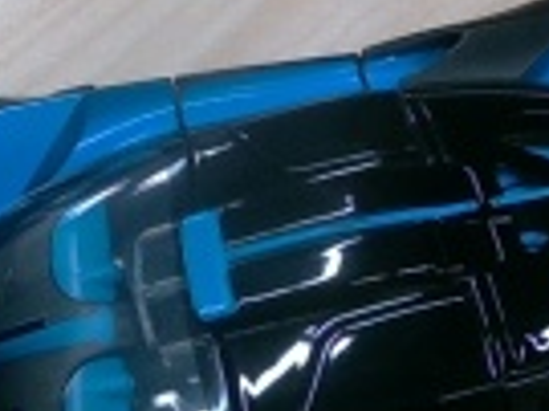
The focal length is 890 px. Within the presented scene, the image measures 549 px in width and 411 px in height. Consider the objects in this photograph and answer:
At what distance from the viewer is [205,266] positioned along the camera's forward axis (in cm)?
9.9

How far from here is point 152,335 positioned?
98mm

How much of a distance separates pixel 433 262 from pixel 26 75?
0.079m

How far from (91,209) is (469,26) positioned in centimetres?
5.5

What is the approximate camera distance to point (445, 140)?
0.104m

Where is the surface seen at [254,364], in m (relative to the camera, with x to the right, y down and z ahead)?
(-0.002, 0.016, 0.095)

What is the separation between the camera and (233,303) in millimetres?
97

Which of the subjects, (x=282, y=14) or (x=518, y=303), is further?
(x=282, y=14)

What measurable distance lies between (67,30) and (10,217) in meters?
0.058

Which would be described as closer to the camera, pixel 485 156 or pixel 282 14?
pixel 485 156

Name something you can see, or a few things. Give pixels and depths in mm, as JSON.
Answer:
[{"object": "blue toy car", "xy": [335, 307], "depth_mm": 97}]

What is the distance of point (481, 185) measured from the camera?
4.00 inches

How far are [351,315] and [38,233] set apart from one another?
3.6cm

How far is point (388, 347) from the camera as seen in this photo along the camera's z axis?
95mm

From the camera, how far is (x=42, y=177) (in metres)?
0.105

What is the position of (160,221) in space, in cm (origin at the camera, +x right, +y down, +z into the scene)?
(-1.3, 0.2, 10.3)

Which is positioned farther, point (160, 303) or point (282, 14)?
point (282, 14)

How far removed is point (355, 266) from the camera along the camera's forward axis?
3.87 inches
